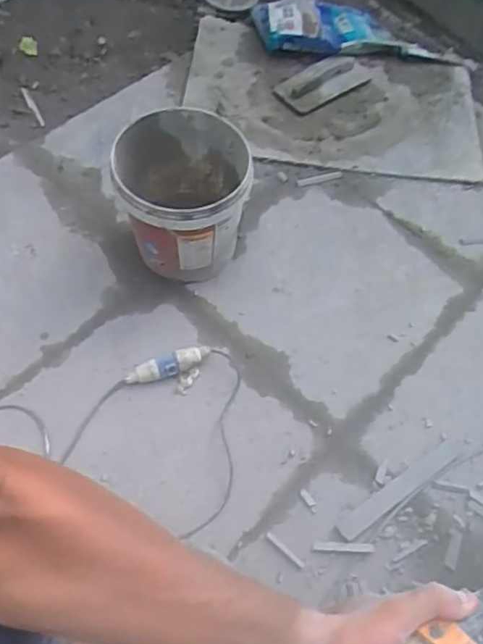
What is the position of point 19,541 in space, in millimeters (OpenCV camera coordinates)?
(-120, 119, 316)

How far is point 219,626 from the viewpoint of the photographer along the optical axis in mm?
351

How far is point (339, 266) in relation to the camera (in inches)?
54.82

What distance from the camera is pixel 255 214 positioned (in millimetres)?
1441

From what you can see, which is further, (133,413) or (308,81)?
(308,81)

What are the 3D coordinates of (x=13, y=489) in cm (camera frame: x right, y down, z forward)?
(-12.2, 9.0, 31.3)

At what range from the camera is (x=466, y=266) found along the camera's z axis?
1403 mm

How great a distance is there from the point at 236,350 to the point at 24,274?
1.829 feet

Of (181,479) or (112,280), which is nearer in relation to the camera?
(181,479)

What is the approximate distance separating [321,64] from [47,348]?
997 millimetres

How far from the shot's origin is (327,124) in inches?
59.36

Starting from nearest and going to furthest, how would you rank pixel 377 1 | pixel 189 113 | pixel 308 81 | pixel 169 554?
pixel 169 554 → pixel 189 113 → pixel 308 81 → pixel 377 1

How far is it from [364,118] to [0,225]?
0.981 meters

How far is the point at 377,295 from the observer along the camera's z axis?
4.486 ft

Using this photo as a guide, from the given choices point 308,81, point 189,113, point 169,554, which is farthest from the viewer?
point 308,81

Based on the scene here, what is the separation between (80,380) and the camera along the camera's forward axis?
1273 mm

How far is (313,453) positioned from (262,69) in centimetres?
99.8

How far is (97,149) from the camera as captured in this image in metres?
1.565

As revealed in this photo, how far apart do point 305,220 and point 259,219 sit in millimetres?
114

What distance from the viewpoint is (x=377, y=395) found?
127.4 cm

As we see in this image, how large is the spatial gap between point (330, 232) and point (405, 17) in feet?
2.826

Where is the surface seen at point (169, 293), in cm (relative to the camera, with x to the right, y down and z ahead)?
(-16.9, -6.6, 136.9)

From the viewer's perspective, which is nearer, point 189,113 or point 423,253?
point 189,113
